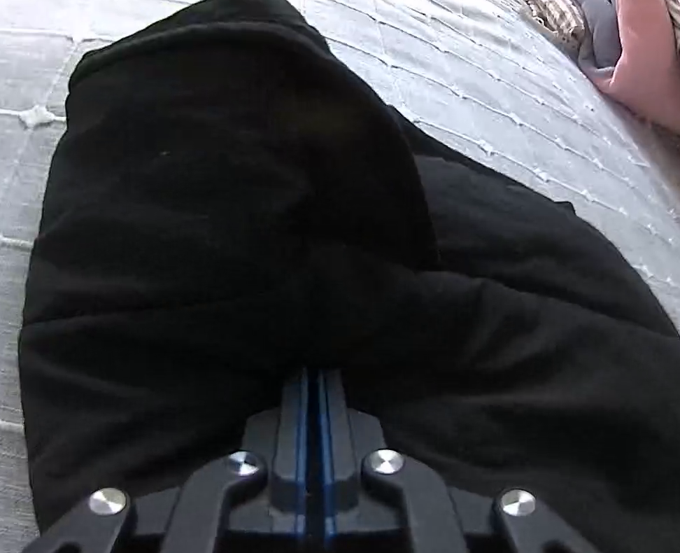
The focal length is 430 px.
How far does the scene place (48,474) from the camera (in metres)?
0.089

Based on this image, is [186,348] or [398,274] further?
[398,274]

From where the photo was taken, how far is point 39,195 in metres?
0.140

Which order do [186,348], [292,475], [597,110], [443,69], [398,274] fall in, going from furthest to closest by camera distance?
[597,110] > [443,69] > [398,274] > [186,348] > [292,475]

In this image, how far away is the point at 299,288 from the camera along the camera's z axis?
128 mm

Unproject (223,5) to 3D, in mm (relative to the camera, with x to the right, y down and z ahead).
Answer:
(-44, -107, 142)

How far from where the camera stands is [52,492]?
0.087 metres

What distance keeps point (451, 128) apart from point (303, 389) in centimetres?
24.9

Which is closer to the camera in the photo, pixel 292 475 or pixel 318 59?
pixel 292 475

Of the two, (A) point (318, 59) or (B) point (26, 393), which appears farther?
(A) point (318, 59)

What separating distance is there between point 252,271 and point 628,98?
81.8 cm

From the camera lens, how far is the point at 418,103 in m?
0.297

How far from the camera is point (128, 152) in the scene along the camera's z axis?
4.78 inches

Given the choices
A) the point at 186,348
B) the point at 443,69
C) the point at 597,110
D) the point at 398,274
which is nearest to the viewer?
the point at 186,348

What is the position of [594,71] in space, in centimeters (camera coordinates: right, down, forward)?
(46.7, -36.7, 62.2)

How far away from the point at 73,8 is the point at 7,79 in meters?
0.078

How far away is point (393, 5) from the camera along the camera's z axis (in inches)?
14.79

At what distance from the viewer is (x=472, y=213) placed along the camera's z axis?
186 mm

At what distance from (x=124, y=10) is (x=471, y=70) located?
0.313 metres

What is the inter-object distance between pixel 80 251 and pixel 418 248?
0.371 feet

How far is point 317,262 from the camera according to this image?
0.134 meters

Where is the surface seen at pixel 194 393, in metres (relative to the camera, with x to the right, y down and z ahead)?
(-0.040, 0.033, 0.114)

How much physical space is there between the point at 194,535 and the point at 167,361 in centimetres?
6.0
